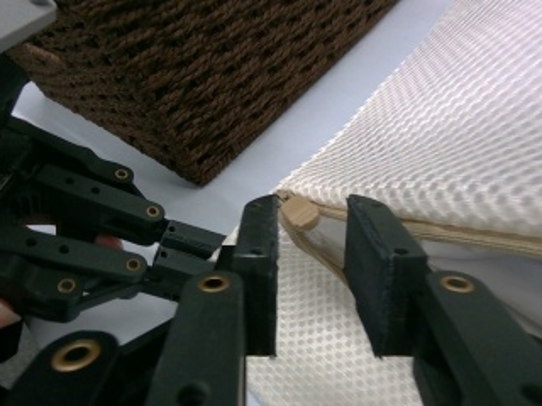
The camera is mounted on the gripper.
Seen from the camera, the spot at [187, 66] lies at a depth of 0.189 m.
From the lens, the spot at [278, 31] is about 0.218 m away.
The segment joining the spot at [29, 235] and the spot at [376, 290] has a length of 0.113 m.
Comparing the spot at [376, 290] with the spot at [38, 186], the nearer to the camera is the spot at [376, 290].
The spot at [390, 219] appears at a camera distance of 0.090 m.
The distance of the spot at [366, 61] from the spot at [390, 219] is about 0.207 m.
